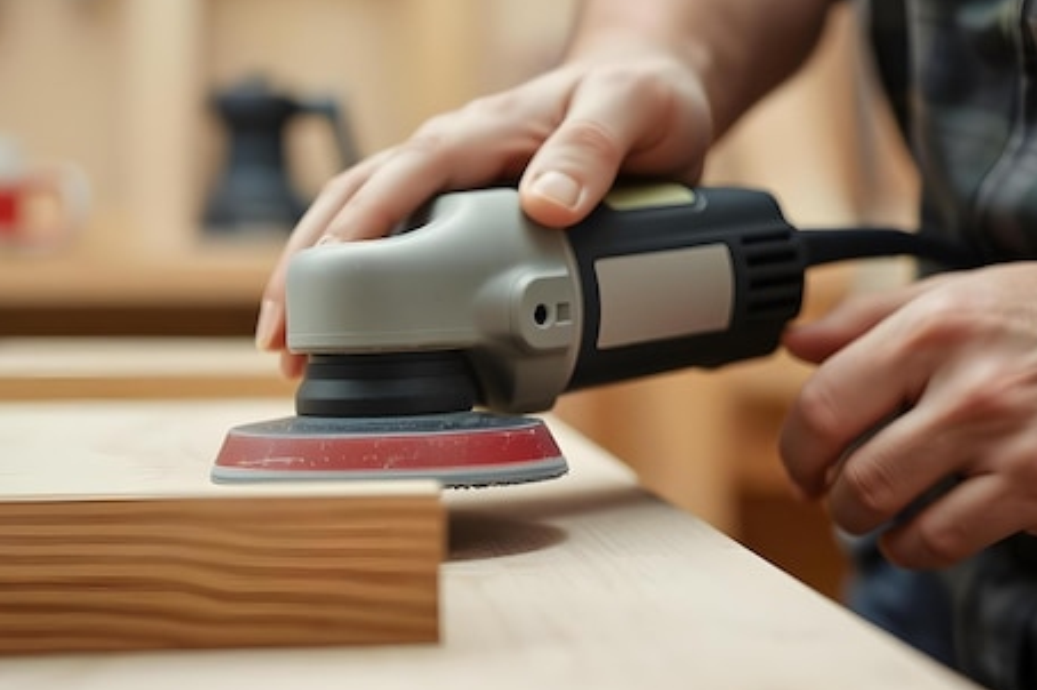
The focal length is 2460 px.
<question>distance from camera to the red sanding disc near x=391, y=448? (in centimetres) Digits only.</question>
<answer>92.1</answer>
<question>what depth is the spot at x=1008, y=563 at
(in centimetres) Digits only.</question>
<answer>118.0</answer>
<question>Who is nearer to the camera, the orbital sander near x=528, y=323 or the spot at x=74, y=551?</question>
<answer>spot at x=74, y=551</answer>
<question>the depth at the spot at x=49, y=636? (in centimetres) Digits only.</question>
<answer>80.1</answer>
<question>How far back from the lens is the spot at x=76, y=556? (in centimetres) Digits only.</question>
<answer>80.4</answer>
<question>how far apart the red sanding disc near x=391, y=448 and the orbital sander near x=528, y=323
(in centimetres) Digits only.</question>
<answer>9.0</answer>
<question>Determine the distance from the spot at x=49, y=636 to the spot at x=74, y=551. (in centimetres) Digits only.</question>
<answer>2.8</answer>
